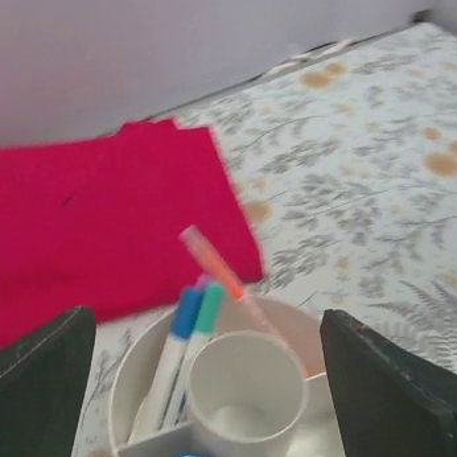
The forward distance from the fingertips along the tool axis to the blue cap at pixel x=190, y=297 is 9.2 cm.
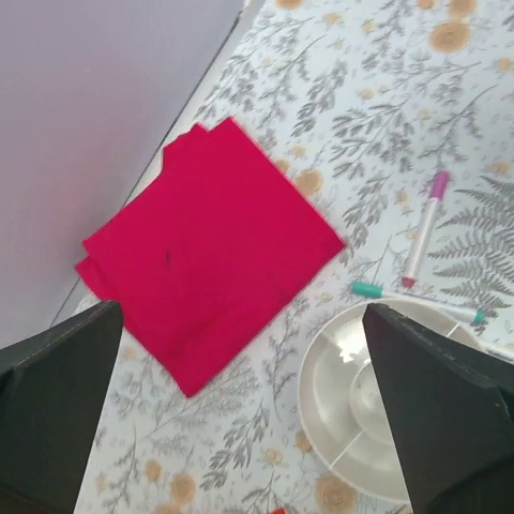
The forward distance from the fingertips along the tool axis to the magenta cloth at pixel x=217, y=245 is 22.9 cm.
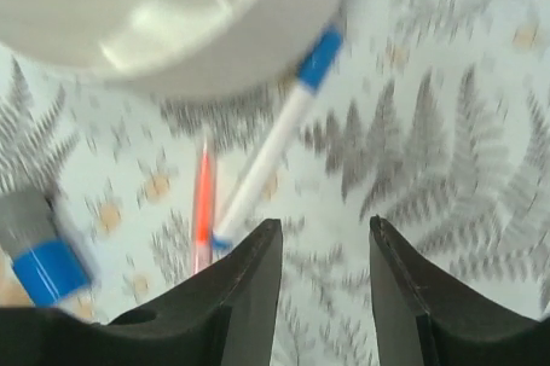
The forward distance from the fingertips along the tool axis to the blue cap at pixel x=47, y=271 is 3.3 cm.
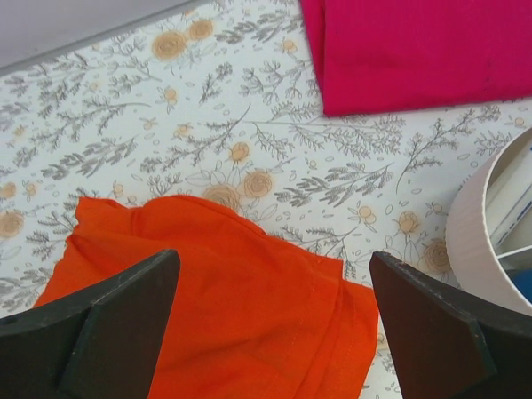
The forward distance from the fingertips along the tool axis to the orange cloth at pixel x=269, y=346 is 0.7 cm.
